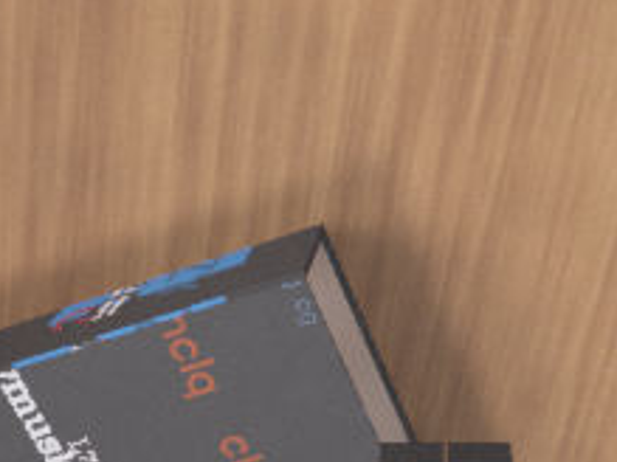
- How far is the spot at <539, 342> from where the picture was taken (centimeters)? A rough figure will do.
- The camera is 22 cm from the spot at <539, 342>.
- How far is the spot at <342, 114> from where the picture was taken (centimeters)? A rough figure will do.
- The camera is 20 cm from the spot at <342, 114>.
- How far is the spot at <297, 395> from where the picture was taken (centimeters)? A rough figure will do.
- The camera is 20 cm from the spot at <297, 395>.
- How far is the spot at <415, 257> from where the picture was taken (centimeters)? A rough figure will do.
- The camera is 22 cm from the spot at <415, 257>.
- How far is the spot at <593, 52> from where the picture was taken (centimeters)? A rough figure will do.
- The camera is 19 cm from the spot at <593, 52>.
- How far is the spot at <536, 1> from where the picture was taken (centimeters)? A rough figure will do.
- The camera is 19 cm from the spot at <536, 1>.
